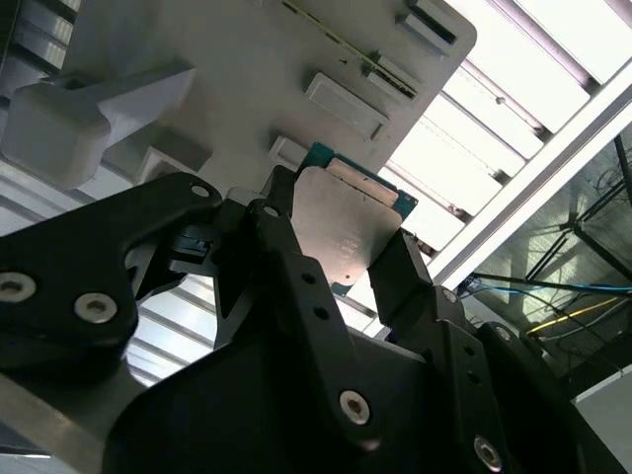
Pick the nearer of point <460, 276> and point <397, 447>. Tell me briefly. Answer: Point <397, 447>, by the look of it.
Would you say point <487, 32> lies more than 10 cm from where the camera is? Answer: yes
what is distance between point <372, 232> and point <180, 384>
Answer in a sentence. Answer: I get 10.1 cm.
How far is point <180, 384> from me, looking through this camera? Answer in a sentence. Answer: That's 6.3 cm.
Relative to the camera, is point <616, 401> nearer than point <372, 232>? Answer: no
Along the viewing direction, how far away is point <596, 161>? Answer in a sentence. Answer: The camera is 110.7 cm from point <596, 161>.
